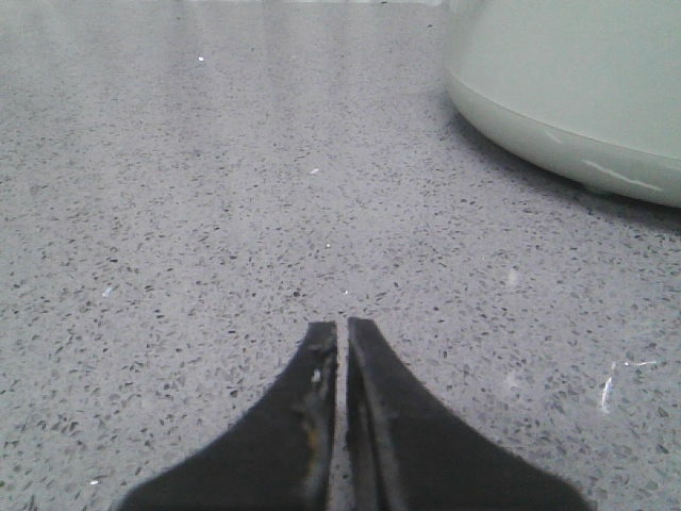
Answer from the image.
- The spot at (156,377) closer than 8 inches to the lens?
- yep
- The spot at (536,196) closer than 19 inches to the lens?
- yep
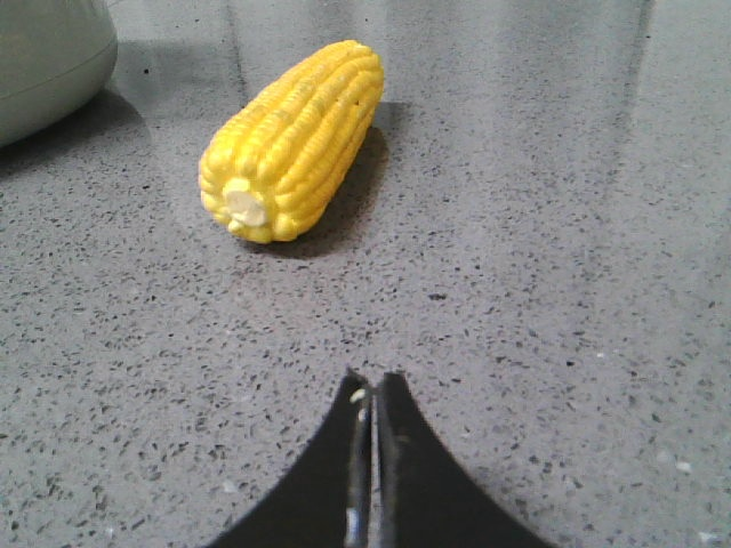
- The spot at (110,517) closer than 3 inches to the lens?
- nope
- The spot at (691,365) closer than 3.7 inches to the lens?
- nope
